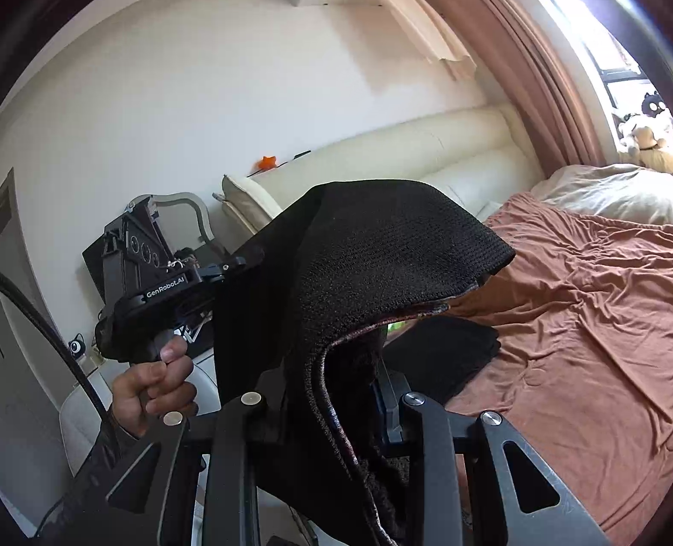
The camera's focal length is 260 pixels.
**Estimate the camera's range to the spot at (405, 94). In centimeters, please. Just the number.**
109.2

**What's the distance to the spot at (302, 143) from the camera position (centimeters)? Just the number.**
95.8

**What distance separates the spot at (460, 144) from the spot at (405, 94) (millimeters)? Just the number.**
370

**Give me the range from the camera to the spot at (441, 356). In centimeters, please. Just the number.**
46.2

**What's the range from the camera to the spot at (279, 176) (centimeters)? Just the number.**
80.9

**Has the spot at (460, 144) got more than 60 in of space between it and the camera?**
nope

